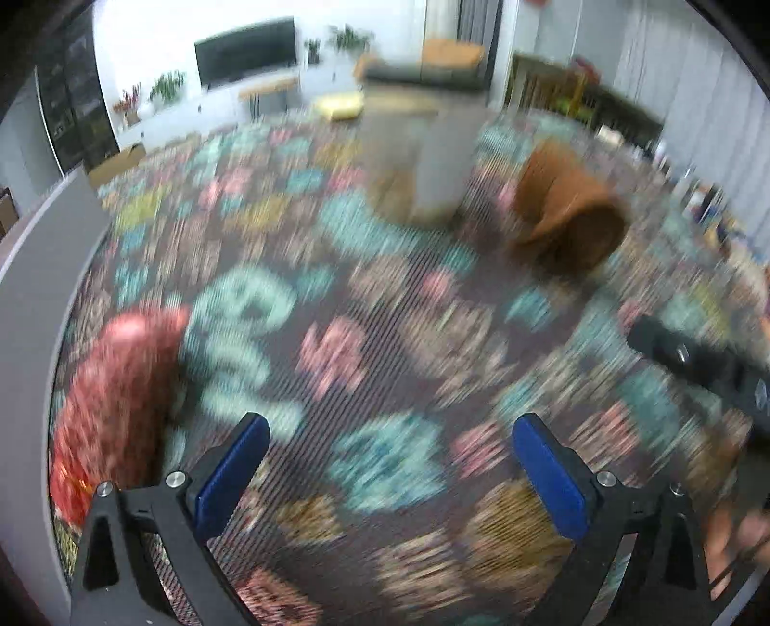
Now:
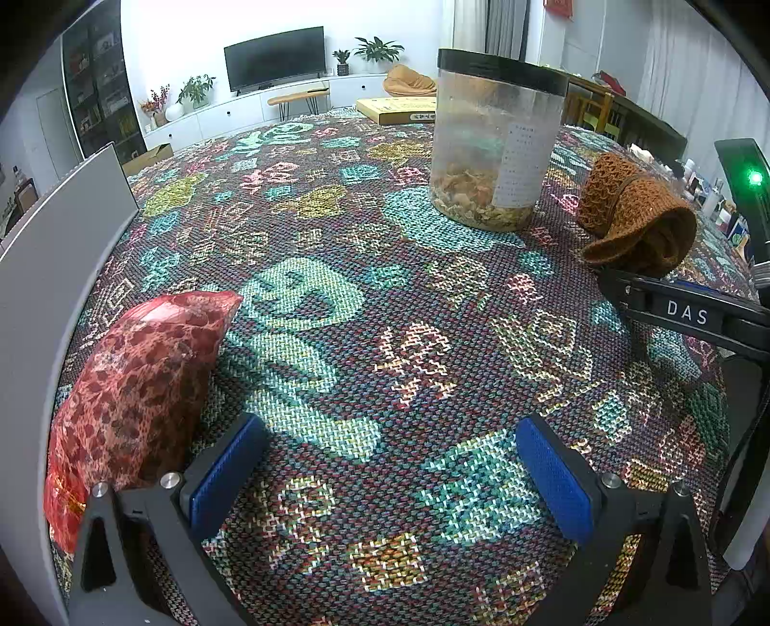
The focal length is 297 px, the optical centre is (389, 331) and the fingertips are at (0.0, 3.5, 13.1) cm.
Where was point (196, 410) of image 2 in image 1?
[164, 403]
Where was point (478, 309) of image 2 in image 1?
[395, 302]
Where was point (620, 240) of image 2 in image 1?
[545, 231]
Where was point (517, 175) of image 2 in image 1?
[437, 176]
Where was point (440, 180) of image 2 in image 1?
[373, 181]
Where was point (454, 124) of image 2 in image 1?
[379, 132]
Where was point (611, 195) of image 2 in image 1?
[542, 188]
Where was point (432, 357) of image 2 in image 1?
[350, 346]
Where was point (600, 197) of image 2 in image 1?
[532, 190]
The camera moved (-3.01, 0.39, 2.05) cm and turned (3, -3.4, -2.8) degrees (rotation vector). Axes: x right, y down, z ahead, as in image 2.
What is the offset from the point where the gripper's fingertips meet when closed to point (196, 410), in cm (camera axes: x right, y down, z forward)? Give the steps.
Match in image 1: (164, 403)
Lens distortion: too large to triangulate
Estimated depth ~ 9.5 cm
Right of the camera ~ -7.6 cm
Down from the camera ~ 3.1 cm
From the fingertips = (right, down, depth) - fingertips = (-7.6, 3.1, 9.5) - (0.0, 3.5, 13.1) = (-7.6, -0.4, -3.6) cm
Would closing now pinch that exact spot? no
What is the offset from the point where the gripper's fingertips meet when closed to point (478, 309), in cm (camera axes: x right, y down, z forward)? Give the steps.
Match in image 1: (395, 302)
Lens distortion: small
Corrected for the turn = (395, 302) rotated by (-3, 3.4, 2.8) degrees = (414, 318)
Parallax in x = 414 - 478 = -64 px
Pixels from centre = 414 - 389 = 25 px
Depth = (focal length * move right - pixels from centre * move ahead) / parallax = (297 * (-3.01) - 25 * 2.05) / (-64) = (-893.97 - 51.25) / (-64) = -945.22 / (-64) = 14.8 cm
Right of the camera ~ 4.6 cm
Down from the camera ~ -1.1 cm
From the fingertips = (right, down, depth) - fingertips = (4.6, -1.1, 14.8) - (0.0, 3.5, 13.1) = (4.6, -4.6, 1.7) cm
Would closing now pinch that exact spot? no
